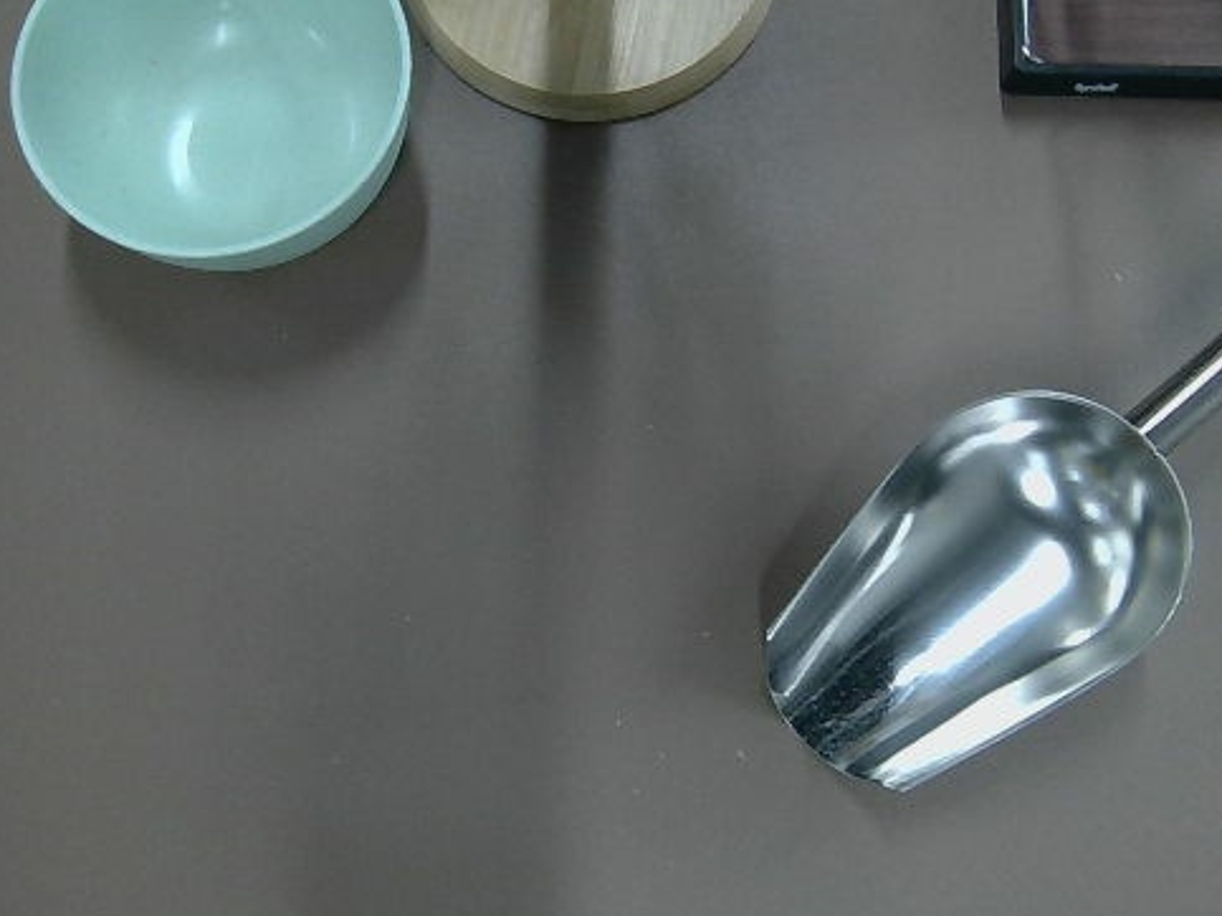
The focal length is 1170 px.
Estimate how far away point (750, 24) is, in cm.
45.3
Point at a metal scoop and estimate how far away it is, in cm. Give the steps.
Position in the image: (1013, 568)
Edges: (989, 401), (1181, 593)
Span in pixels = √((1181 − 989)² + (593 − 401)²) = 272 px
Actual span ≈ 8.7 cm
Distance from the camera = focal length × actual span ÷ span in pixels = 1170 × 8.7 ÷ 272 = 37.4 cm
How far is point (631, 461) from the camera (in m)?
0.428
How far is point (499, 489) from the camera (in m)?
0.427
